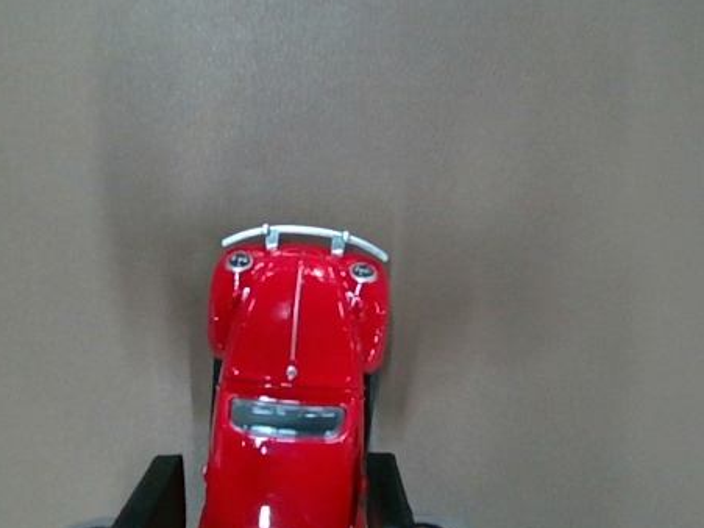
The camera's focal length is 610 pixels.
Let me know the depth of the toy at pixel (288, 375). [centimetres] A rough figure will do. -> I'd estimate 14cm.
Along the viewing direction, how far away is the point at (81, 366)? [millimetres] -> Somewhere near 164mm.
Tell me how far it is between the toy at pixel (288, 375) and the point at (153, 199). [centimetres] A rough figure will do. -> Straight line: 6cm.
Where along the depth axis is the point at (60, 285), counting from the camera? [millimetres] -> Looks like 161mm.
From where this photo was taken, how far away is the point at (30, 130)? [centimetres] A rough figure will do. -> I'd say 15cm.
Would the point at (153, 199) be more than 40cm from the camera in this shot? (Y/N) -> N.
